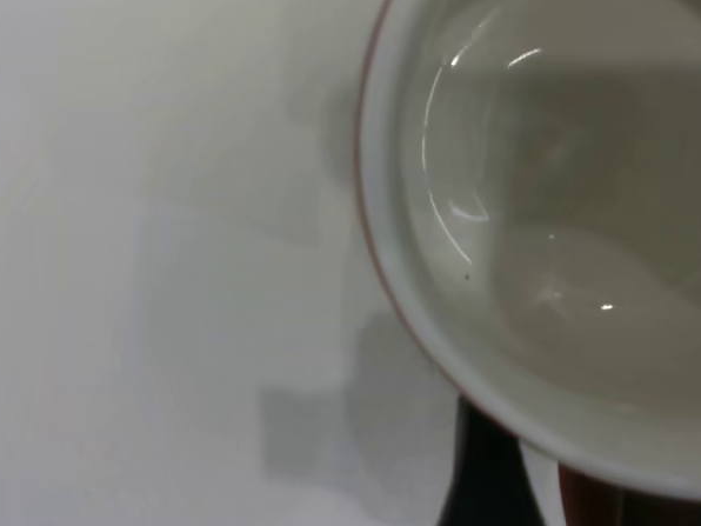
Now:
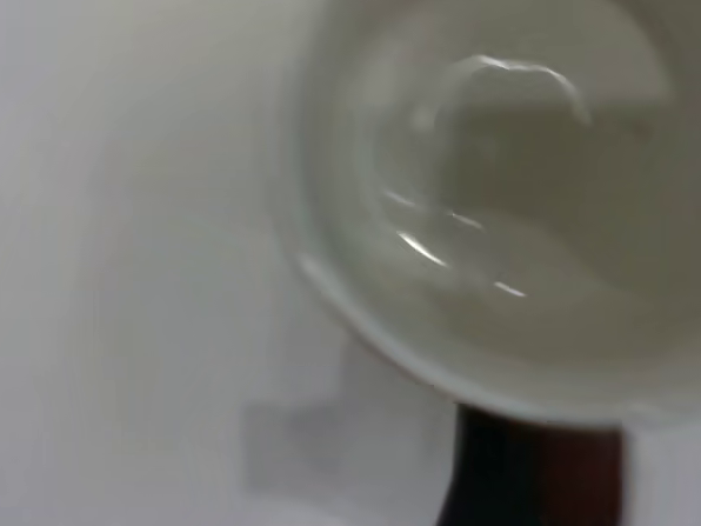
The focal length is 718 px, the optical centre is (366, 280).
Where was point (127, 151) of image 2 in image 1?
[183, 46]
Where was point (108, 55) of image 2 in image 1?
out of view
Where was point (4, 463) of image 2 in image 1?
[64, 376]
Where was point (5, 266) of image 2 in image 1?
[60, 172]
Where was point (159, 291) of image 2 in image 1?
[219, 194]
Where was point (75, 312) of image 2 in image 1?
[134, 219]
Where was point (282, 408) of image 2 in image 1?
[349, 316]
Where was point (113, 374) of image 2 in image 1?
[174, 283]
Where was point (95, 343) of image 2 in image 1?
[155, 251]
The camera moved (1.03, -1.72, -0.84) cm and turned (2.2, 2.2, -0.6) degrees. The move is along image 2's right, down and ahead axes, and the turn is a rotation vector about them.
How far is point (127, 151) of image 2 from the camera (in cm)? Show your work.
Same point in image 1: (183, 46)
Lens distortion: small
With the camera's turn undone = (183, 46) rotated by (-2.2, -2.2, 0.6) degrees = (158, 72)
Shift in y = 72 − 151 = -79 px
Pixels from centre = 72 − 280 = -208 px
Depth = (focal length × move down − pixels from centre × move ahead) / shift = (718 × (-1.72) − (-208) × (-0.84)) / (-79) = (-1234.96 − 174.72) / (-79) = -1409.68 / (-79) = 17.8 cm
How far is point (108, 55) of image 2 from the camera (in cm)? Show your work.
Same point in image 1: out of view, so can't triangulate
Estimated depth ≈ 17.8 cm
